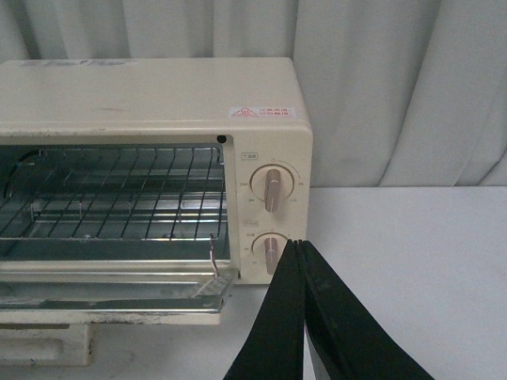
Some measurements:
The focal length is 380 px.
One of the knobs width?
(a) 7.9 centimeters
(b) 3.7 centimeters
(b) 3.7 centimeters
